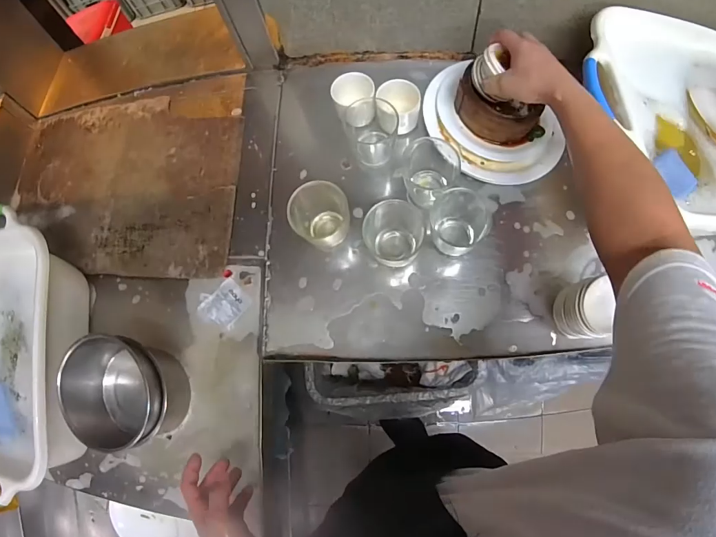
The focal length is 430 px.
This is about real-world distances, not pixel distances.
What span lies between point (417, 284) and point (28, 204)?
797 mm

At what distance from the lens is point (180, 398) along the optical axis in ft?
1.96

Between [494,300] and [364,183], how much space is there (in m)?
0.27

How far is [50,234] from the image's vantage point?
665mm

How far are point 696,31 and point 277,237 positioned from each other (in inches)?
32.08

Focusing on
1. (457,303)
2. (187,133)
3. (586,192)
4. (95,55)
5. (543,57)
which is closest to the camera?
(586,192)

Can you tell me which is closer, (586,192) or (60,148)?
(586,192)

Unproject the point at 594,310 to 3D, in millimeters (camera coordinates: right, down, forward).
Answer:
(287, 53, 457)

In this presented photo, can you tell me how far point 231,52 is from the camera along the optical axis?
72.1cm

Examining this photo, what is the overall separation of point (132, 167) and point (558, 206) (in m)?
0.73

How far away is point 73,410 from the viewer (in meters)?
0.51

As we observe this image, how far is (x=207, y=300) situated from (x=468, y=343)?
0.39 metres

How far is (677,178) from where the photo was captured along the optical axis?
0.47m

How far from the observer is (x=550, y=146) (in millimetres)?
594

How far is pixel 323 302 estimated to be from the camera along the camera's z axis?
60.5cm

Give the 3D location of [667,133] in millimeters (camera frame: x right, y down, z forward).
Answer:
(462, -196, 485)

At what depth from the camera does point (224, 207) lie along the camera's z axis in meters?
0.64

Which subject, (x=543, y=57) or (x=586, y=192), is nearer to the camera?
(x=586, y=192)

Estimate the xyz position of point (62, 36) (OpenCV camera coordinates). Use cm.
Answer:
(-76.3, -59.2, 77.4)

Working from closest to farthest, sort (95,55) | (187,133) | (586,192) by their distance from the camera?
(586,192) < (187,133) < (95,55)

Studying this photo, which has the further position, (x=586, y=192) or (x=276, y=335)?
(x=276, y=335)

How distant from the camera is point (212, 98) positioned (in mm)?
694

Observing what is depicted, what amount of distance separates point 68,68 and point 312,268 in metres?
0.82
